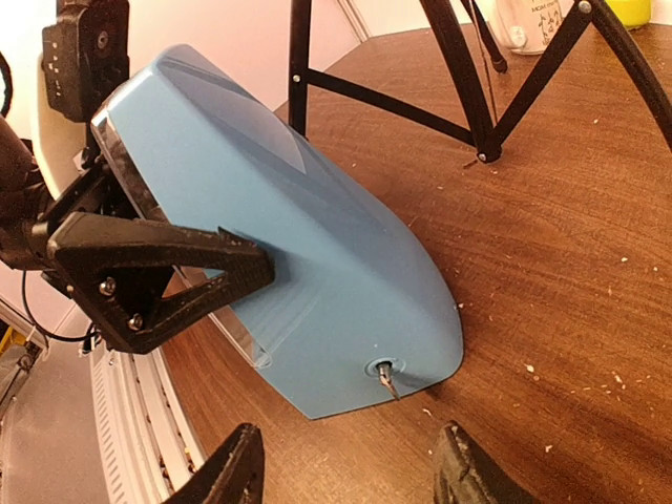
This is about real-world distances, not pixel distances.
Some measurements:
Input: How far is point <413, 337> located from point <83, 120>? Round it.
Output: Close to 7 inches.
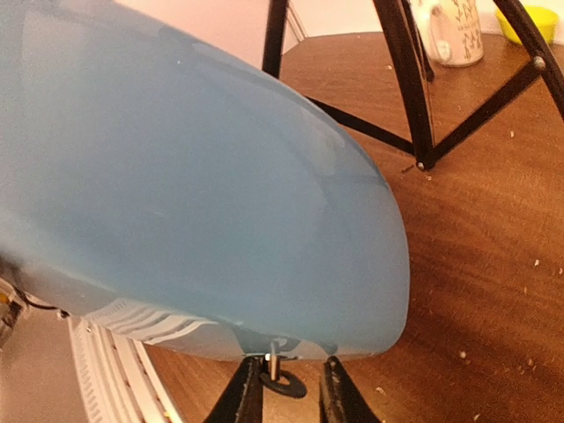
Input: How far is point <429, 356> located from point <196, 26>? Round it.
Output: Close to 29 inches.
